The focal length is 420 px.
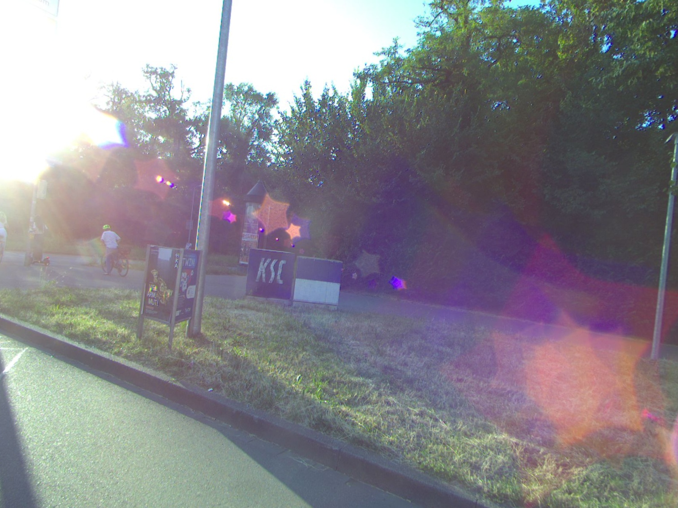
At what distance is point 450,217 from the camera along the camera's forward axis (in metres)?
15.4

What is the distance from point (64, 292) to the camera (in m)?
8.25

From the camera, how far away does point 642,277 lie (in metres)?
12.7

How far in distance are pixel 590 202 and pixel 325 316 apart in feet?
29.7

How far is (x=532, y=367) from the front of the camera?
20.4 feet

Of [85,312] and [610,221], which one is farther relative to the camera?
[610,221]

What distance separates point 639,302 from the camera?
12810 mm

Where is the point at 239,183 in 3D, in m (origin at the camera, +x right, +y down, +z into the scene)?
(-13.25, -8.89, 55.14)

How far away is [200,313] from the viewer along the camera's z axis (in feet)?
18.3

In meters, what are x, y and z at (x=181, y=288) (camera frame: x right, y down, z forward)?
(-1.91, 0.41, 5.01)

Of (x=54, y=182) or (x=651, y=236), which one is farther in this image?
(x=54, y=182)

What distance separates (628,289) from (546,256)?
96.8 inches

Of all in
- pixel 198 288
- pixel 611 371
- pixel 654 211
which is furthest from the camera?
pixel 654 211

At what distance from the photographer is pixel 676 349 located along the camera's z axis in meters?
11.6

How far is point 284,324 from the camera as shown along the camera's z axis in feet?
24.0

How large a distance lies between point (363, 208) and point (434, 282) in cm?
399

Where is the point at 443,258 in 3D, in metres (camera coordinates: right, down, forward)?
(3.95, 0.18, 16.12)

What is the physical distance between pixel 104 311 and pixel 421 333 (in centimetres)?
565

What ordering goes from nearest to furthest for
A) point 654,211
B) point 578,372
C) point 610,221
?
1. point 578,372
2. point 654,211
3. point 610,221

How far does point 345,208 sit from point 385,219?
1963 mm

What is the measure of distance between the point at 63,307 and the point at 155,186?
39.8 m

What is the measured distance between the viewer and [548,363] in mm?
6774

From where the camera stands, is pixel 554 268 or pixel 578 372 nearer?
pixel 578 372
